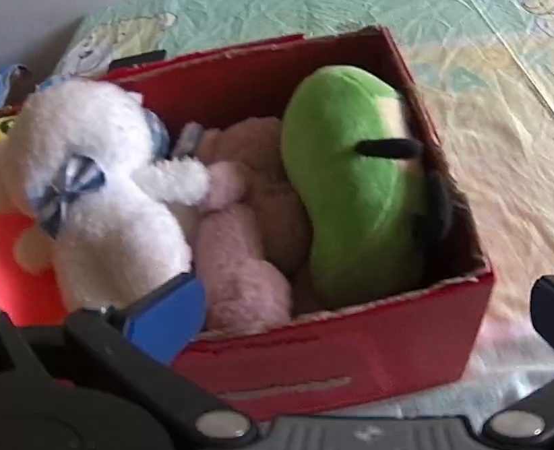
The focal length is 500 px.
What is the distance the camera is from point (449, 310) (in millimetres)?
197

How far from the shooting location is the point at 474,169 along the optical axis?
1.231 ft

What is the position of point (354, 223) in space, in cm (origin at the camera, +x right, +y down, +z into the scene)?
(3.4, -0.1, 22.4)

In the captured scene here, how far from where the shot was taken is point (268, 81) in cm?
31.8

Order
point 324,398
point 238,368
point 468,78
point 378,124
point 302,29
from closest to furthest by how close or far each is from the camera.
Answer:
point 238,368
point 378,124
point 324,398
point 468,78
point 302,29

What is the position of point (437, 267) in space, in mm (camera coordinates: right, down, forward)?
(76, 21, 231)

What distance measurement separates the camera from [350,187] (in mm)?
227

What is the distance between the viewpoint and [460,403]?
275mm

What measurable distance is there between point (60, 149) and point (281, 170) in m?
0.123

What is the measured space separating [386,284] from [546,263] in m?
0.164

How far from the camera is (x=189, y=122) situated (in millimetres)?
335

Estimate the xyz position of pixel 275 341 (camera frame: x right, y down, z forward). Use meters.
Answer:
(-0.001, 0.046, 0.196)

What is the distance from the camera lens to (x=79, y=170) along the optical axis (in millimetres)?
215

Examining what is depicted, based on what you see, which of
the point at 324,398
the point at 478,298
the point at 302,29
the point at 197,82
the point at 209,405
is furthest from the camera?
the point at 302,29

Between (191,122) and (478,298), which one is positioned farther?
(191,122)

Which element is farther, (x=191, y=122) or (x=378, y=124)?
(x=191, y=122)

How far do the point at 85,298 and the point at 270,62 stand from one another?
18.5 cm

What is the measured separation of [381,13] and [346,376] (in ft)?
1.436

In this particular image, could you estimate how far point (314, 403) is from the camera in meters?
0.271

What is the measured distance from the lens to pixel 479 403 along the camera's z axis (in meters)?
0.272

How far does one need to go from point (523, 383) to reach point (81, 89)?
11.53 inches

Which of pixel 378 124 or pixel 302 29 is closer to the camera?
pixel 378 124

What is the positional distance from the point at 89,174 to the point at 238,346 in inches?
3.84
